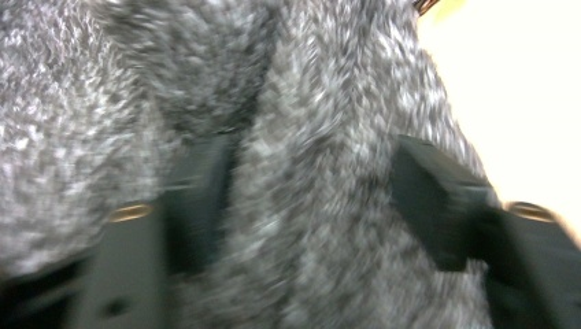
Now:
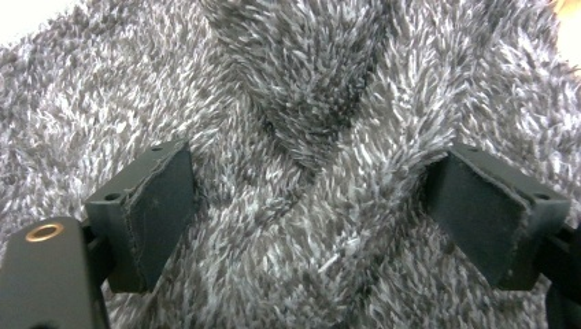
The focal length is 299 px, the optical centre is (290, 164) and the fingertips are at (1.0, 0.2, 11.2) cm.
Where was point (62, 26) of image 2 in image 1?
out of view
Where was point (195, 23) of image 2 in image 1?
[96, 27]
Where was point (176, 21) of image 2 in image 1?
[72, 24]
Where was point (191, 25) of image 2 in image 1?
[91, 28]
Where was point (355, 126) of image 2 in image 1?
[257, 122]
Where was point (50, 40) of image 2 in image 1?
out of view
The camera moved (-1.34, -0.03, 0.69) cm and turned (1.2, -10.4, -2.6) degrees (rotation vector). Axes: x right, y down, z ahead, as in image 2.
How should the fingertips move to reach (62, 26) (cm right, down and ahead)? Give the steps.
Same point in image 1: out of view, so can't triangulate
Estimated depth ≈ 11.0 cm
Right of the camera = (x - centre x) × depth / focal length = (62 - 290) × 11.0 / 299 = -8.4 cm
Down from the camera = (y - centre y) × depth / focal length = (26 - 164) × 11.0 / 299 = -5.1 cm
From the fingertips = (right, down, depth) - fingertips = (-8.4, -5.1, 11.0) - (1.0, 0.2, 11.2) = (-9.4, -5.3, -0.2) cm
Would the fingertips close on that exact spot? no
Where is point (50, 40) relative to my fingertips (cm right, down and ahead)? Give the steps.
Same point in image 1: out of view, so can't triangulate
Estimated depth ≈ 10.9 cm
Right of the camera ≈ -8.9 cm
Down from the camera ≈ -4.6 cm
From the fingertips = (right, down, depth) - fingertips = (-8.9, -4.6, 10.9) - (1.0, 0.2, 11.2) = (-9.9, -4.8, -0.3) cm
Would the fingertips close on that exact spot? no
